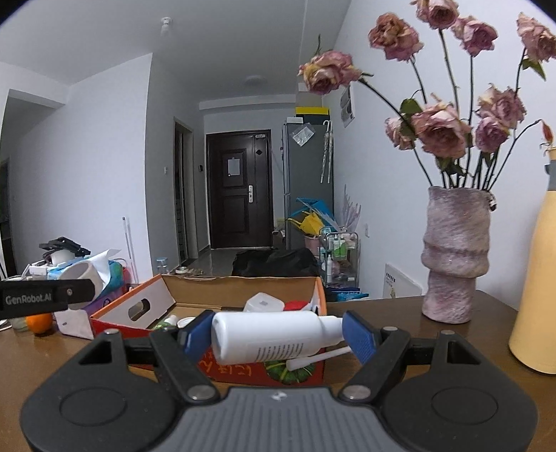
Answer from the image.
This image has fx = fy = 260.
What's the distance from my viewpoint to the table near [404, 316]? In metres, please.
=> 0.43m
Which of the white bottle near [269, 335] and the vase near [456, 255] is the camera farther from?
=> the vase
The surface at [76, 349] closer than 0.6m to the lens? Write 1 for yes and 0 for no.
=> 1
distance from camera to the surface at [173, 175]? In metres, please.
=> 3.28m
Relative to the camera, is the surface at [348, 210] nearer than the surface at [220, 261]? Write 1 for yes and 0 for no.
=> 1
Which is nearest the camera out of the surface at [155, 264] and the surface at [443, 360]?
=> the surface at [443, 360]
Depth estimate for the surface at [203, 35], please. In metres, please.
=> 2.18m
